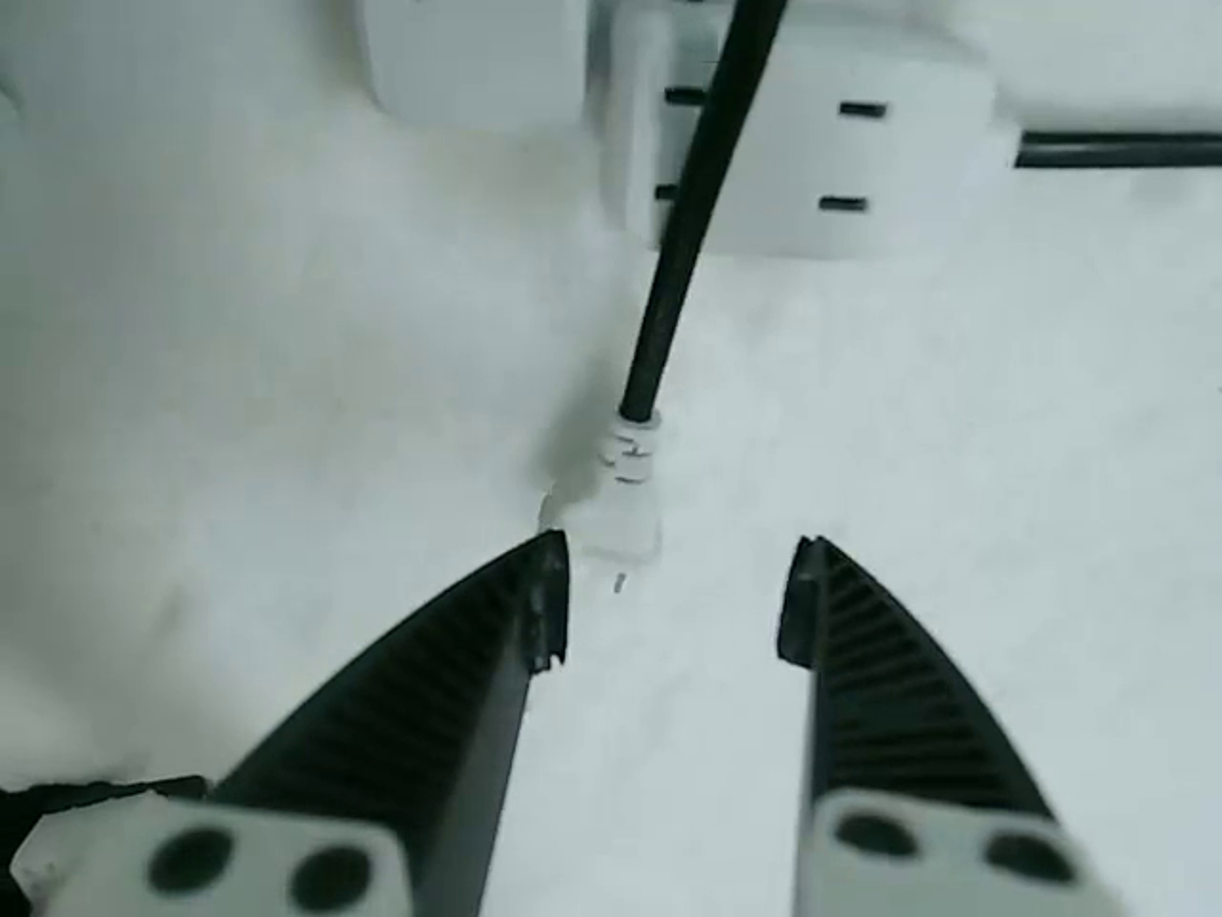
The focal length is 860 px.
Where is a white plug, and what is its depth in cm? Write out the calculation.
Pixel: (489, 65)
Opposite edges: (367, 65), (585, 65)
Size in the image = 585 - 367 = 218 px
Real size ≈ 3.1 cm
Depth = focal length * real size / size in the image = 860 * 3.1 / 218 = 12.2 cm
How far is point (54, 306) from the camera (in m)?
0.166
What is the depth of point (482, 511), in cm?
18.1
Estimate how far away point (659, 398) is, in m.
0.162
